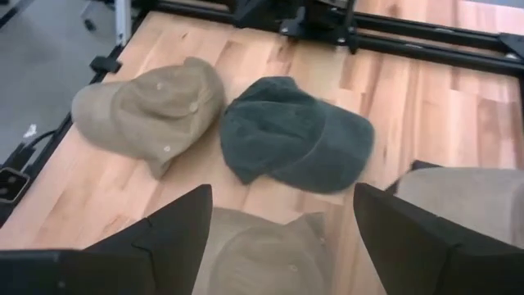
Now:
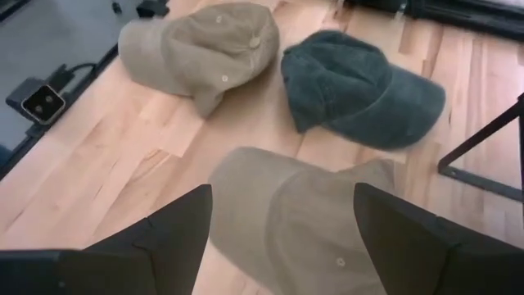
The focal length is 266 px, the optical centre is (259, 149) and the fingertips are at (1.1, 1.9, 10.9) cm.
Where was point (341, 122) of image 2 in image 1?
[281, 172]
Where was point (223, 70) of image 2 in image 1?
[166, 140]
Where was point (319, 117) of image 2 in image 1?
[260, 170]
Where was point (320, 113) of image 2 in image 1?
[260, 167]
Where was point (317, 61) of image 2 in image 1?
[251, 121]
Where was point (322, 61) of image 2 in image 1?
[254, 122]
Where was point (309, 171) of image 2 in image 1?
[254, 223]
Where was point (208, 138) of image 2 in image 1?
[163, 198]
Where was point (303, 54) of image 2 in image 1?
[236, 117]
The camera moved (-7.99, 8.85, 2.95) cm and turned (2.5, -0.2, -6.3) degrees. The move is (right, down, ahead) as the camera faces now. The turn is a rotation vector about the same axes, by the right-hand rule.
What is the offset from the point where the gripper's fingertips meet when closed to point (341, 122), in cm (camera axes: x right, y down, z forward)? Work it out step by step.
In image 1: (281, 172)
Lens distortion: small
Without the rotation = (281, 172) rotated by (-2.5, 0.2, 6.3) degrees = (279, 186)
Parallax in y = 186 - 122 = 64 px
Pixels from centre = 186 - 149 = 37 px
Depth = (focal length * move down - pixels from centre * move ahead) / parallax = (266 * 8.85 - 37 * 2.95) / 64 = (2354.1 - 109.15) / 64 = 2244.95 / 64 = 35.1 cm
Right of the camera = (x - centre x) * depth / focal length = (341 - 259) * 35.1 / 266 = 10.8 cm
Down from the camera = (y - centre y) * depth / focal length = (122 - 149) * 35.1 / 266 = -3.6 cm
Offset = (right, down, depth) - fingertips = (10.8, -3.6, 35.1) - (1.1, 1.9, 10.9) = (9.7, -5.5, 24.2) cm
Would closing now pinch that exact spot? no
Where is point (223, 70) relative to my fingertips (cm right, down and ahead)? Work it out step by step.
In image 1: (166, 140)
Lens distortion: small
Without the rotation = (166, 140) rotated by (-2.5, 0.2, 6.3) degrees = (168, 142)
Parallax in y = 142 - 70 = 72 px
Pixels from centre = 142 - 149 = -7 px
Depth = (focal length * move down - pixels from centre * move ahead) / parallax = (266 * 8.85 - (-7) * 2.95) / 72 = (2354.1 - (-20.65)) / 72 = 2374.75 / 72 = 33.0 cm
Right of the camera = (x - centre x) * depth / focal length = (223 - 259) * 33.0 / 266 = -4.5 cm
Down from the camera = (y - centre y) * depth / focal length = (70 - 149) * 33.0 / 266 = -9.8 cm
Offset = (right, down, depth) - fingertips = (-4.5, -9.8, 33.0) - (1.1, 1.9, 10.9) = (-5.6, -11.7, 22.1) cm
Would closing now pinch that exact spot? no
